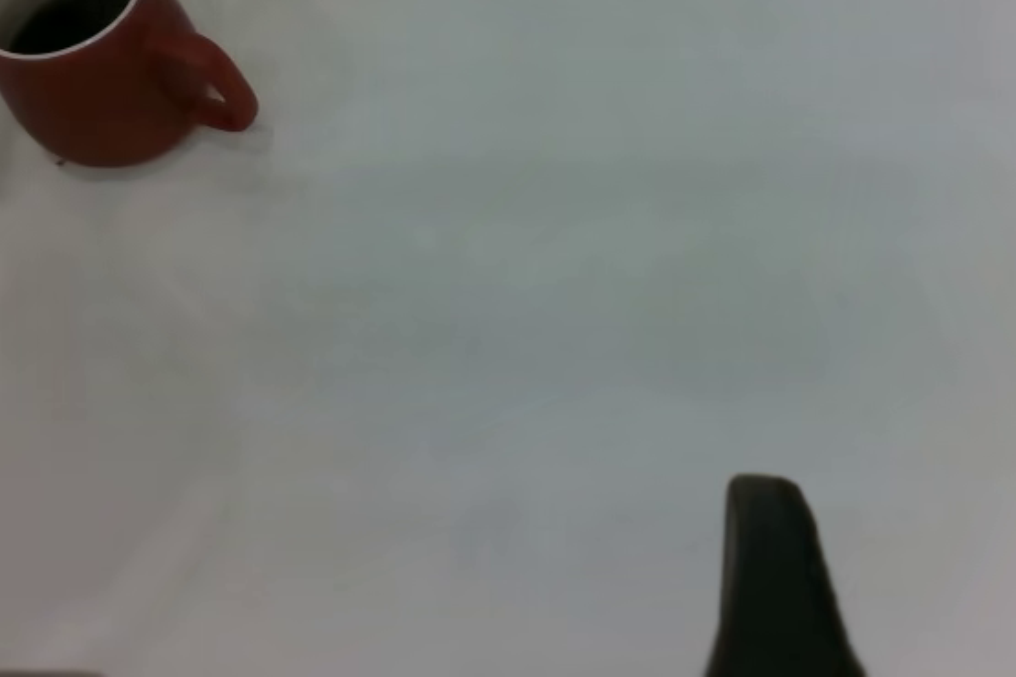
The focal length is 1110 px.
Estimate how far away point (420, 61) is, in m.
0.58
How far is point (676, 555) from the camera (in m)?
0.46
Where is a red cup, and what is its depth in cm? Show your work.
Location: (110, 101)
Endpoints: (24, 125), (175, 0)
Size in the image = sqrt((175 - 24)^2 + (125 - 0)^2) = 196 px
Actual size ≈ 9.1 cm
Distance from the camera = focal length * actual size / size in the image = 1110 * 9.1 / 196 = 51.5 cm
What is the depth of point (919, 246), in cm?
53.2
